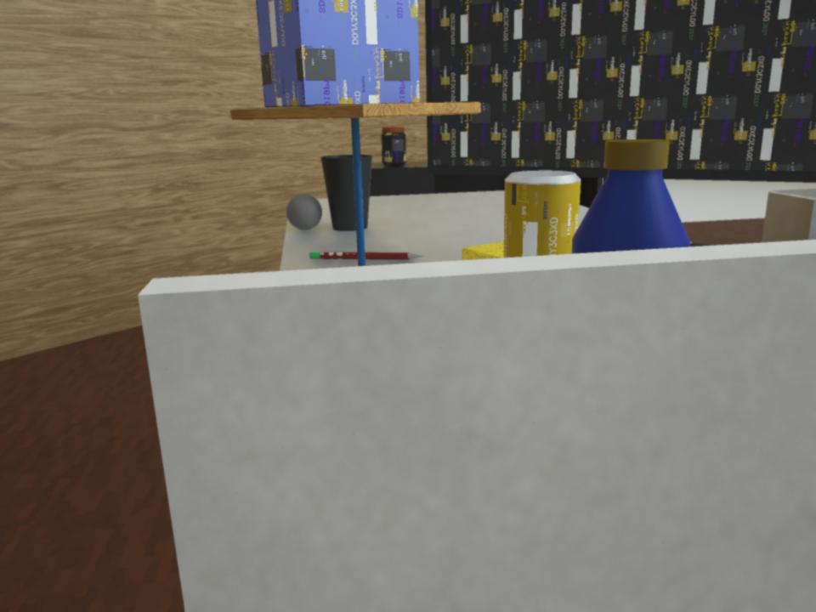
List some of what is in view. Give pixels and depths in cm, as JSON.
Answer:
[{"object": "ball", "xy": [303, 212], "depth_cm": 101.4}, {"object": "cup", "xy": [344, 189], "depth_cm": 100.2}]

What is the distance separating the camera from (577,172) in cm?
78.4

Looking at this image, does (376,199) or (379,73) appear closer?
(379,73)

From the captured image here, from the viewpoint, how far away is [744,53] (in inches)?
26.50

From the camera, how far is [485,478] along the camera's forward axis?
8.92 inches

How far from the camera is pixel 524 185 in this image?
17.69 inches

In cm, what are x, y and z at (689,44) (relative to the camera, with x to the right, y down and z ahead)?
(29.9, -27.7, 69.4)

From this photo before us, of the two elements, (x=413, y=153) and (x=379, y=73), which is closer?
(x=379, y=73)

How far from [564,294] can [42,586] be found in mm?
1635

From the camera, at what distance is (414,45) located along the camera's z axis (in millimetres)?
460

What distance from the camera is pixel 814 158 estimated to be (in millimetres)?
669

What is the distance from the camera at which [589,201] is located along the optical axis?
1.574 meters

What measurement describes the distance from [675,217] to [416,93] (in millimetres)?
224

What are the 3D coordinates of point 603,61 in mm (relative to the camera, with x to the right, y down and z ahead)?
(221, -275, 737)

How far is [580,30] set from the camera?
2.426 feet

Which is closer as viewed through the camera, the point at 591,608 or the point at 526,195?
the point at 591,608

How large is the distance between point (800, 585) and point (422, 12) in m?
4.482

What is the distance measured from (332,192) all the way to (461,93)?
0.278 m
